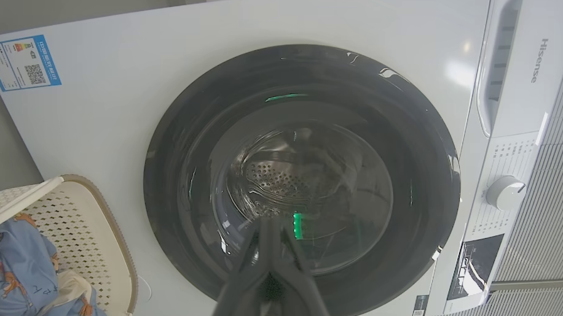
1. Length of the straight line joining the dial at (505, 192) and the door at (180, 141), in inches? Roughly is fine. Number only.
20
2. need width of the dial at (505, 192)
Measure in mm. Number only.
51
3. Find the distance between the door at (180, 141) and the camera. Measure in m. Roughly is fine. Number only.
0.43
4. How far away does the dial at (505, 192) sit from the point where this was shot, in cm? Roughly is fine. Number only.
47
